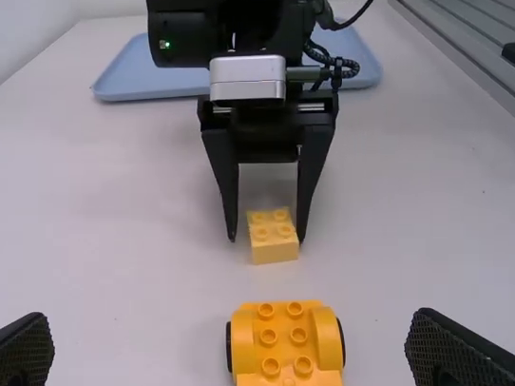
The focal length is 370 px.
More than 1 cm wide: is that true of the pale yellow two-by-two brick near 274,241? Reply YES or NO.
YES
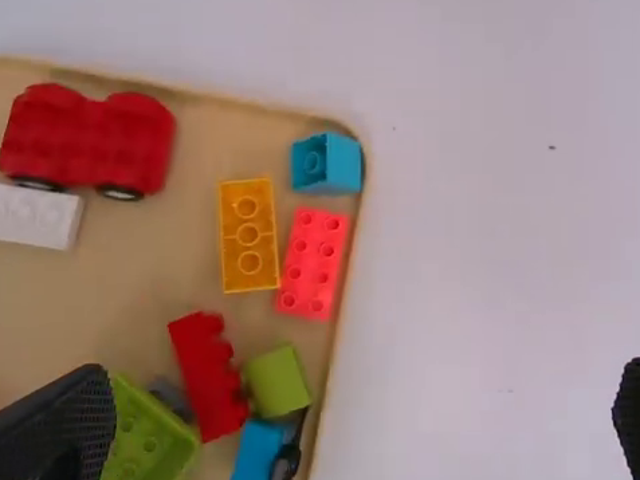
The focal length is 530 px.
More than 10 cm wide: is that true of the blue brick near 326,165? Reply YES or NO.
NO
